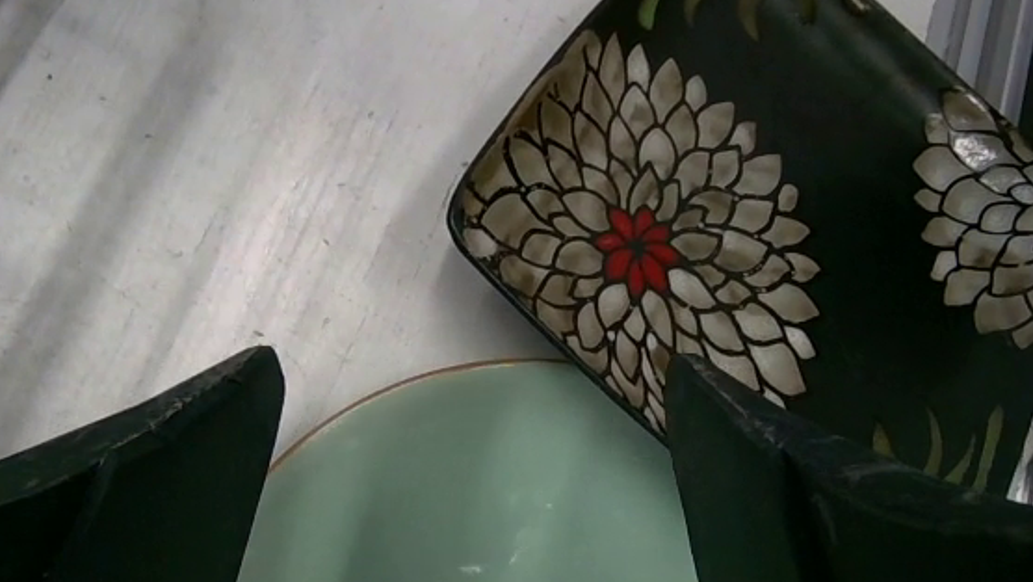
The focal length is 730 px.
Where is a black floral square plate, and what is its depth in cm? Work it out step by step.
Location: (742, 177)
Opposite edges: (569, 40), (1020, 448)
Apparent size = √((1020 - 569)² + (448 - 40)²) = 608 px
Actual size ≈ 19.8 cm
Depth = focal length × actual size / apparent size = 730 × 19.8 / 608 = 23.8 cm
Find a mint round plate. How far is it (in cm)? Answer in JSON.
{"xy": [469, 556], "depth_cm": 21.5}
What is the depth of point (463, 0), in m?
0.25
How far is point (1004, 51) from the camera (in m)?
0.31
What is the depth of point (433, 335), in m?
0.23
